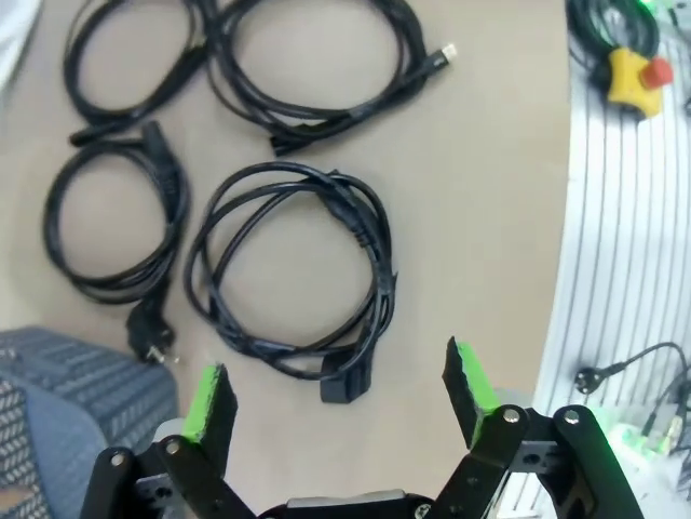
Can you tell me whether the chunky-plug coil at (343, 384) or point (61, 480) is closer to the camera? the chunky-plug coil at (343, 384)
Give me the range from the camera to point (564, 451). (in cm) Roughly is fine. 8 centimeters
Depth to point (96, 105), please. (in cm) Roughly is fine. 30 centimeters
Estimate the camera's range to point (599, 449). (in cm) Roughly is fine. 7 centimeters
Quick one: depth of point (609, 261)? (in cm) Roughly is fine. 43 centimeters
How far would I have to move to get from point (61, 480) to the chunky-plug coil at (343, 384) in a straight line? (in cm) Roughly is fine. 37 centimeters
